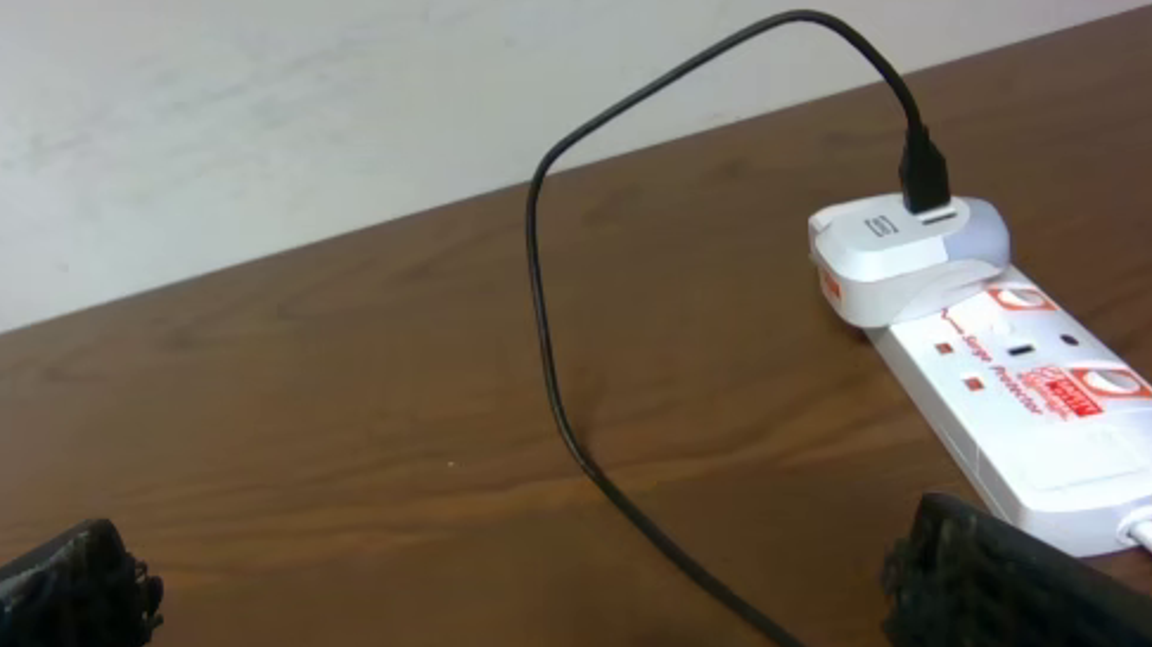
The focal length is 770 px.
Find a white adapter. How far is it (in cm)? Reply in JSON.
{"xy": [901, 261], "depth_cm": 30.1}
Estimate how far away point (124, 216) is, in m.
0.632
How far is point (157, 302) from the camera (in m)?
0.642
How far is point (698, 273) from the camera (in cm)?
43.0
